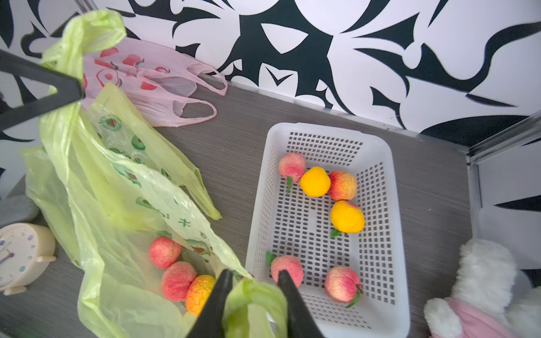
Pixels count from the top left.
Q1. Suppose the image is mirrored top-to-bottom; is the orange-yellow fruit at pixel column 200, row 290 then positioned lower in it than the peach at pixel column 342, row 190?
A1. No

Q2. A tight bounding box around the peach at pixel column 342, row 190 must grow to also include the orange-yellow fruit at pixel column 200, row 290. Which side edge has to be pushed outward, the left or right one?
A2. Left

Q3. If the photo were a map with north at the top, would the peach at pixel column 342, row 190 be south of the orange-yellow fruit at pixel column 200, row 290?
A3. No

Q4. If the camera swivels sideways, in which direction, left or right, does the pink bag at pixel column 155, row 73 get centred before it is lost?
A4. Left

